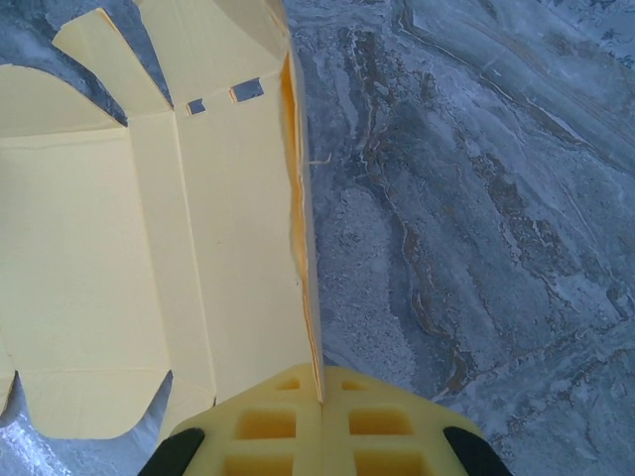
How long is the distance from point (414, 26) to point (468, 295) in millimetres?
256

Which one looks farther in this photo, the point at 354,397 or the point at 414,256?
the point at 414,256

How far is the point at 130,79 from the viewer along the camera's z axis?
0.16 m

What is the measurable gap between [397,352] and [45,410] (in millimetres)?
223

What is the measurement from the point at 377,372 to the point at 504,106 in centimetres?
25.9

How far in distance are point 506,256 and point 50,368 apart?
0.32 meters

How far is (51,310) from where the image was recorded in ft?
0.73

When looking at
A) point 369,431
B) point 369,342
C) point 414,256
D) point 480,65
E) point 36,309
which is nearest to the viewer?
point 369,431

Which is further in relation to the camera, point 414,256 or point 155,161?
point 414,256

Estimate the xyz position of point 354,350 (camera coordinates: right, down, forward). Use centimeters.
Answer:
(2.5, 7.8, 26.8)

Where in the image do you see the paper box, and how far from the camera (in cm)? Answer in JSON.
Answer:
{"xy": [150, 249], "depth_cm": 20.4}

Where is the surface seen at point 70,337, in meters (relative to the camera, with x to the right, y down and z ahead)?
(-0.146, 0.059, 0.226)

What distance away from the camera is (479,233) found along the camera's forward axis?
1.003ft

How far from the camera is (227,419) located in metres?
0.07

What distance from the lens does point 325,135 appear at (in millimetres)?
318

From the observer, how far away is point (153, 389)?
0.23 meters

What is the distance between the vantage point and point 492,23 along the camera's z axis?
0.38 metres

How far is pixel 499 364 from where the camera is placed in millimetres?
276
